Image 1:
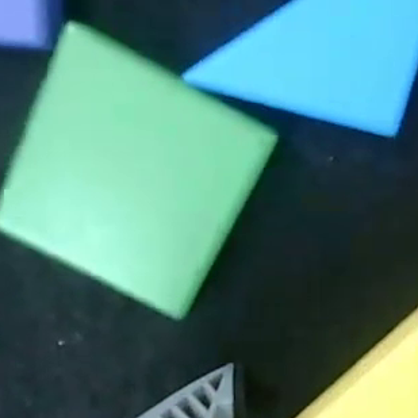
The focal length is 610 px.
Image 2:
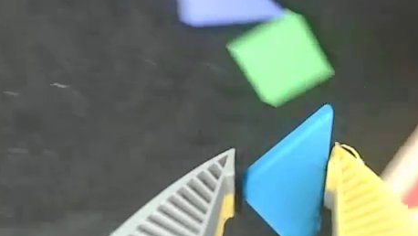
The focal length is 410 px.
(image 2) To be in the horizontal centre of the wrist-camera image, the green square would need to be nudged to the left.
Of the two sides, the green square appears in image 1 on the left.
